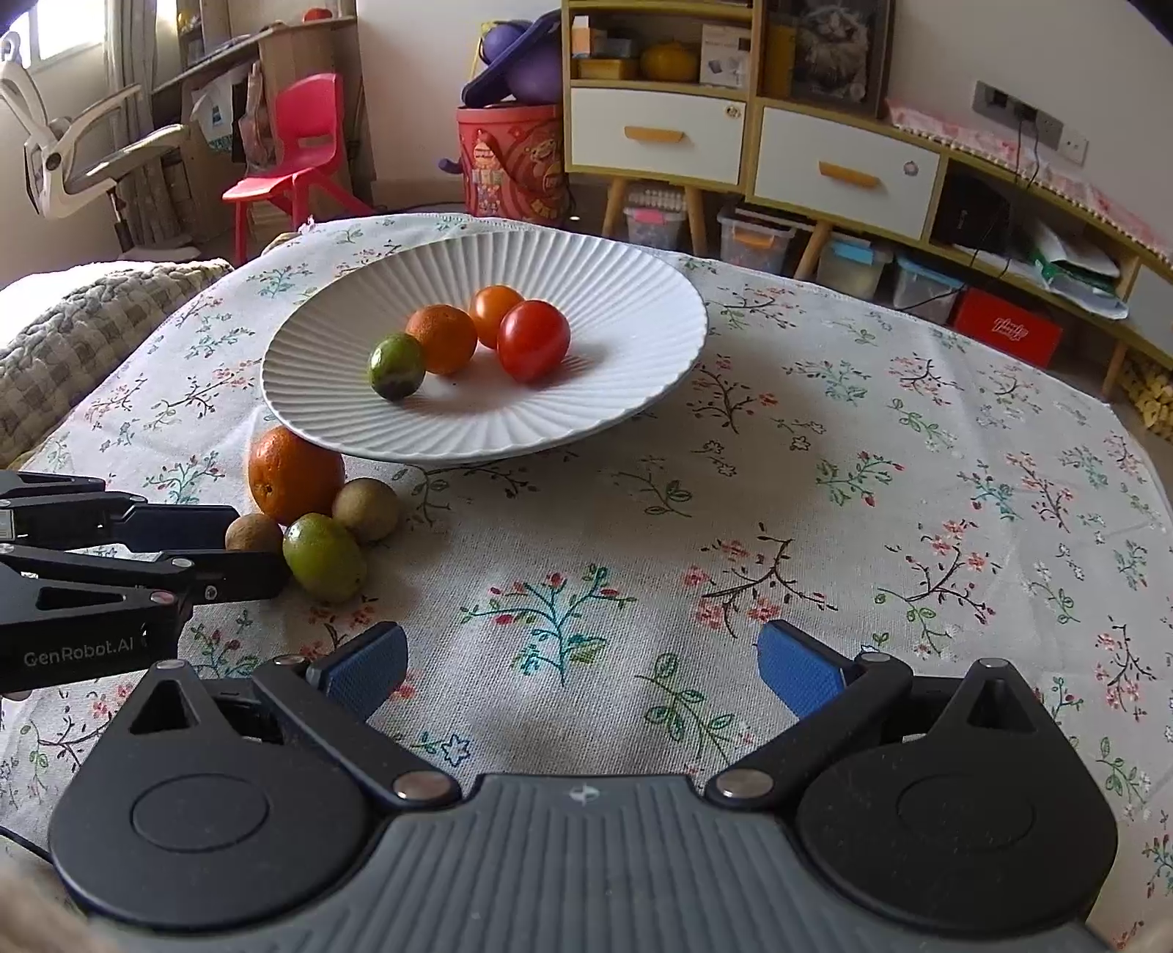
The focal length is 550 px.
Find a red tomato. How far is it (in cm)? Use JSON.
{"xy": [535, 332], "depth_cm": 23.8}
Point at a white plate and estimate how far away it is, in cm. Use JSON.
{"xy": [637, 319], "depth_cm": 25.6}
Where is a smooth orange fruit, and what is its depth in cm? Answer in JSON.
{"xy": [295, 478], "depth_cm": 18.3}
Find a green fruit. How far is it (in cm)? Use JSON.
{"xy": [323, 557], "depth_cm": 16.9}
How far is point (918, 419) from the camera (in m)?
0.260
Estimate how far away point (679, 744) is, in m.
0.148
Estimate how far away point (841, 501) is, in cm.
21.6
